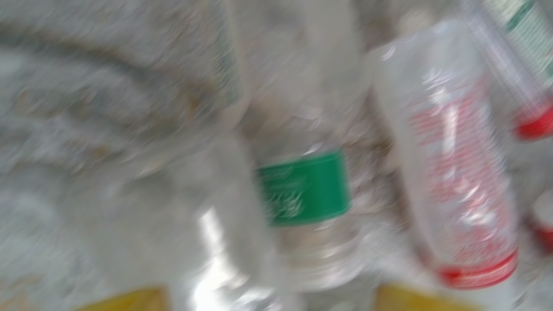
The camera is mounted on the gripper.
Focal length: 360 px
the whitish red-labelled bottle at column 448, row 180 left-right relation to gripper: right
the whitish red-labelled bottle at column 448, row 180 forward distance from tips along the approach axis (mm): 96
